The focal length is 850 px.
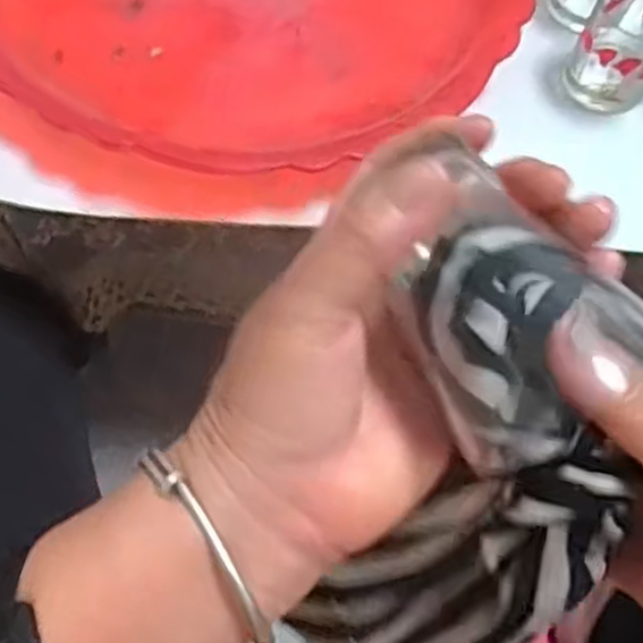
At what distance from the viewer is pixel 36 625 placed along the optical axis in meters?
0.239

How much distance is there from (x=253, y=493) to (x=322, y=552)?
0.101 feet

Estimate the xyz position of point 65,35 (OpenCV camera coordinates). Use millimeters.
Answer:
(-150, -167, 476)

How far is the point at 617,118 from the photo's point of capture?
0.510 m

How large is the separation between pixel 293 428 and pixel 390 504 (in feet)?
0.146

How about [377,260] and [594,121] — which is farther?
[594,121]

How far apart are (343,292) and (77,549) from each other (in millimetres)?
109

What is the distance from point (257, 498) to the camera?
0.242m

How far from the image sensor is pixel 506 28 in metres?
0.474

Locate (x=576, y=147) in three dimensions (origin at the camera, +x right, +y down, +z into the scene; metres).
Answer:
(0.144, -0.099, 0.496)

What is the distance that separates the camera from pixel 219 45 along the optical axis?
1.611ft

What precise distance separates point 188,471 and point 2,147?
0.921ft

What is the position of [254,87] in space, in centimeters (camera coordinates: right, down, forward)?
(-3.8, -13.5, 48.3)

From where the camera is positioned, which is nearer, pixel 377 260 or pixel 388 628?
pixel 377 260

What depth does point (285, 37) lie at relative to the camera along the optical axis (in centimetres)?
49.7

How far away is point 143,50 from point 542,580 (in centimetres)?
35.9

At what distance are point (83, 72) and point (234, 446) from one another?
1.001 ft

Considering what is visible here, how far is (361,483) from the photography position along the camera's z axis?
0.836 ft

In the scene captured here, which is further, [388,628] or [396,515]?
[388,628]

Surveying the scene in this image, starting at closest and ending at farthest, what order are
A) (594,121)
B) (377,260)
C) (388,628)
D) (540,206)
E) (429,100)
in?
(377,260) < (540,206) < (388,628) < (429,100) < (594,121)

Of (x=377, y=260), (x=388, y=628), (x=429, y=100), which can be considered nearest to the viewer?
(x=377, y=260)

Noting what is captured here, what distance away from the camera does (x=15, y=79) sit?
1.452 ft

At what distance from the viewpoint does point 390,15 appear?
20.03 inches
